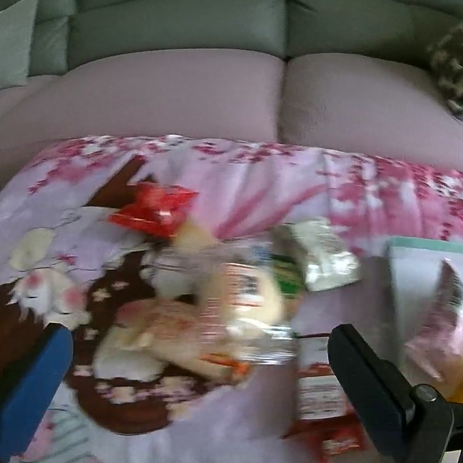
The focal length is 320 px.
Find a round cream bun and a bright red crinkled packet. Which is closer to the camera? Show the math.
Round cream bun: pixel (245, 301), depth ≈ 20.5 cm
Bright red crinkled packet: pixel (156, 207), depth ≈ 29.6 cm
Depths: 20.5 < 29.6
Answer: round cream bun
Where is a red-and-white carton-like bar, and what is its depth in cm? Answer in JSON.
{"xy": [317, 390], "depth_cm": 19.2}
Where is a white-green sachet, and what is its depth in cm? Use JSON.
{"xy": [322, 256], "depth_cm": 26.2}
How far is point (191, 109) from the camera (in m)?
0.556
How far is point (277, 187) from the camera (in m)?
0.362
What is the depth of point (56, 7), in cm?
91.1
